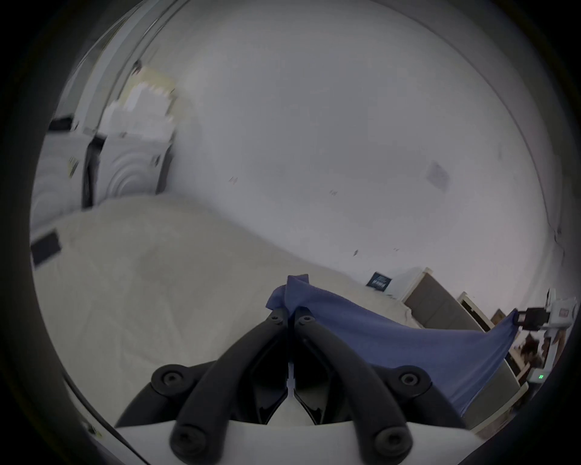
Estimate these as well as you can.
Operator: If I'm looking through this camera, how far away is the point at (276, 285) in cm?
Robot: roughly 71.6 centimeters
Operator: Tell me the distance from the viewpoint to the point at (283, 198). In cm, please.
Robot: roughly 108.3 centimeters
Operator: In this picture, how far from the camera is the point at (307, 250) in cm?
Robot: roughly 115.7 centimeters
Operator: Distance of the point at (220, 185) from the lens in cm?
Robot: roughly 110.6 centimeters
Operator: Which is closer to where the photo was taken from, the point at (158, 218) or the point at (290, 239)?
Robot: the point at (158, 218)
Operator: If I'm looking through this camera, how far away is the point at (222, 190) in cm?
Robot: roughly 111.5 centimeters
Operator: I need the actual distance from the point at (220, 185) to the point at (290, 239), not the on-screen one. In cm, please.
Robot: roughly 61.9 centimeters
